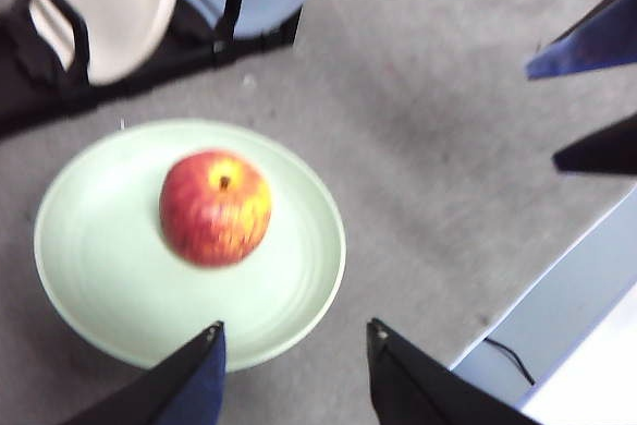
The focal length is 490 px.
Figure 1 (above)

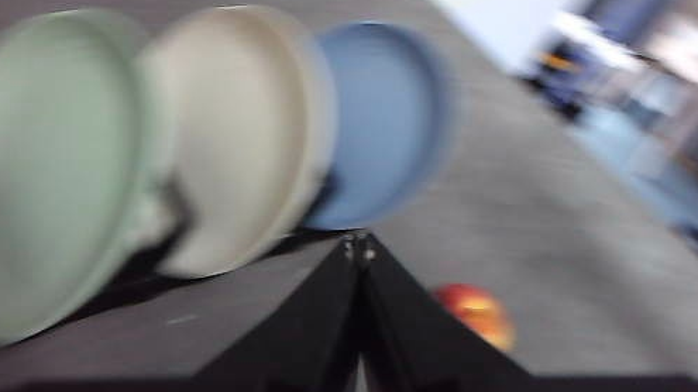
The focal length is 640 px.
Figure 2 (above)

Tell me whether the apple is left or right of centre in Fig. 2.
Right.
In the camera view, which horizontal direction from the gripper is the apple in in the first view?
Left.
